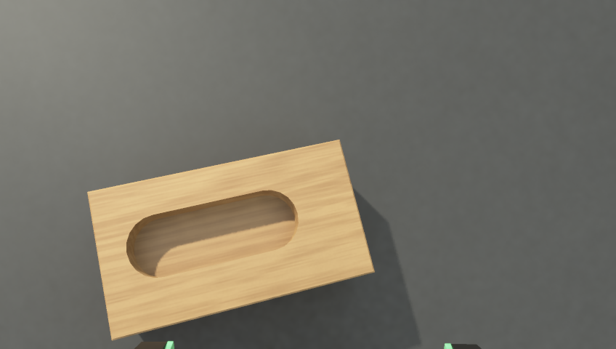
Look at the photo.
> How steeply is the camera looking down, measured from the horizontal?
76 degrees
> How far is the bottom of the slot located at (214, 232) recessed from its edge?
11mm
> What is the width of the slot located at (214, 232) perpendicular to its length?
20mm
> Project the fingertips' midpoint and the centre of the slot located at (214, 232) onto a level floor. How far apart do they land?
42mm
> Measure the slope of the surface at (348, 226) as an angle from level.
0 degrees
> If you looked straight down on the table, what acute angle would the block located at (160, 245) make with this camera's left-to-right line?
14 degrees
